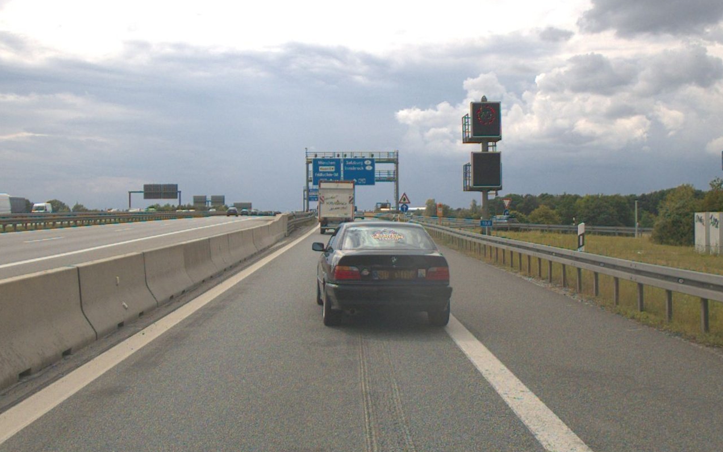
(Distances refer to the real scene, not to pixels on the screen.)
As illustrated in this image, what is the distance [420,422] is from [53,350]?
4011 millimetres

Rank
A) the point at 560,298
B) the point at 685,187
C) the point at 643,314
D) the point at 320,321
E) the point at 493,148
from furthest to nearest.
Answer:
the point at 685,187, the point at 493,148, the point at 560,298, the point at 643,314, the point at 320,321

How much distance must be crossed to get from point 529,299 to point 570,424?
31.6 ft

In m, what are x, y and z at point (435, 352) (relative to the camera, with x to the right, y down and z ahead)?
(0.80, 1.30, 9.90)

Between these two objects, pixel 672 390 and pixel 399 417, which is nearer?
pixel 399 417

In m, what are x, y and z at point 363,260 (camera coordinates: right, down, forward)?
(0.02, 0.40, 11.08)

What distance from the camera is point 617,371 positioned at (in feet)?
29.6

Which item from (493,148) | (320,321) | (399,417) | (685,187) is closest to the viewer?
(399,417)

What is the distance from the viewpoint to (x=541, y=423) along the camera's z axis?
6665 mm

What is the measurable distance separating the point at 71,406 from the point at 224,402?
1171 mm

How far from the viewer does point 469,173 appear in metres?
44.4

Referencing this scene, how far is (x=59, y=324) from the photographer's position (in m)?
9.46

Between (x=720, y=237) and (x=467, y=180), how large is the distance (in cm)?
1179

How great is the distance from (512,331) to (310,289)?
21.4ft

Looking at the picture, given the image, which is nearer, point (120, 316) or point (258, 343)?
point (258, 343)

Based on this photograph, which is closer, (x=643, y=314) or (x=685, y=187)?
(x=643, y=314)

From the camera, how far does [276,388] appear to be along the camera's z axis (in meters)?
7.80

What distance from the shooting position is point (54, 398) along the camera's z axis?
730cm

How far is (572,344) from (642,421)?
385 cm

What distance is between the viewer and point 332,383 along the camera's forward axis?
26.8 feet

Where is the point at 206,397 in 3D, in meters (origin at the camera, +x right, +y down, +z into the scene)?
(-1.25, 1.32, 7.41)

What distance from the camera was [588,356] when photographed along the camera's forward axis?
987 centimetres

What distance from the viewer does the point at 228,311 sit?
13.7 m
